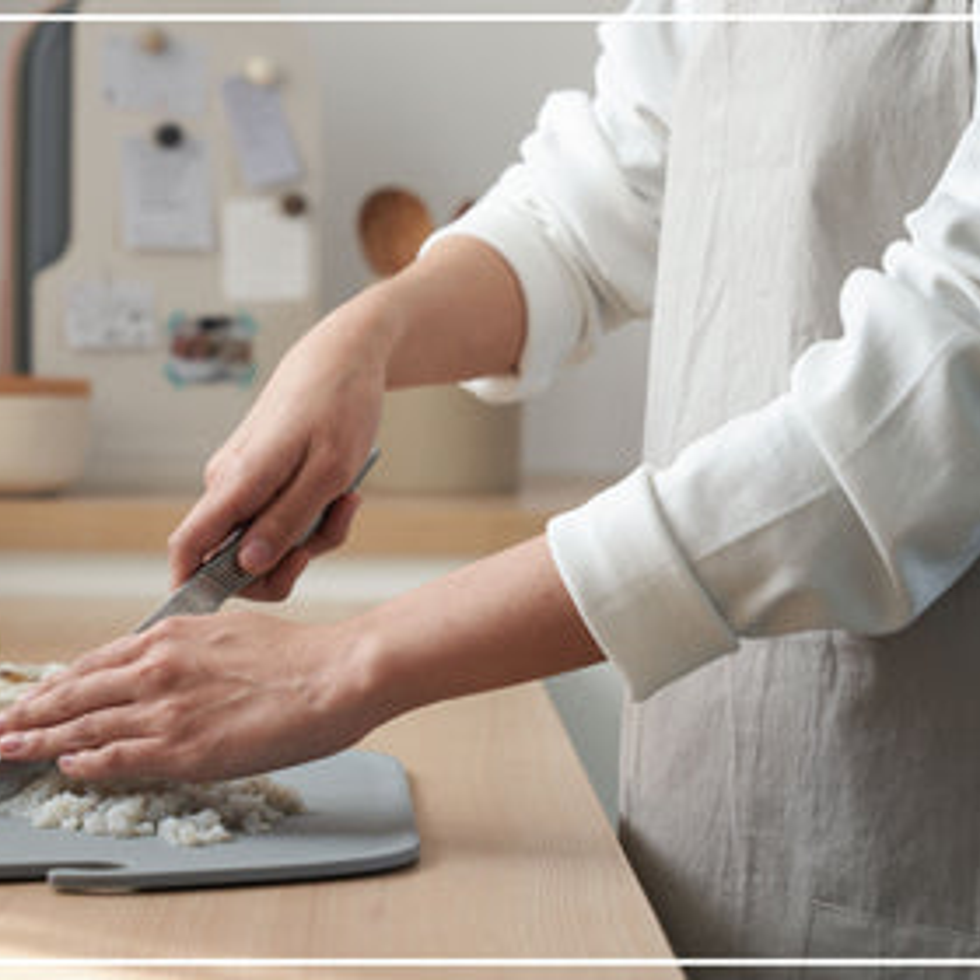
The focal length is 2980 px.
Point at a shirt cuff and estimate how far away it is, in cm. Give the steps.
Location: (638, 586)
Edges: (593, 498), (684, 673)
Size in the image = √((684 - 593)² + (673 - 498)²) = 197 px
Physical size ≈ 10.4 cm
Distance = focal length · physical size / size in the image = 2980 · 10.4 / 197 = 157.3 cm
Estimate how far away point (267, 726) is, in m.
1.609
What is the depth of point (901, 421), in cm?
153.1
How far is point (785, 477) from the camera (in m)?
1.547
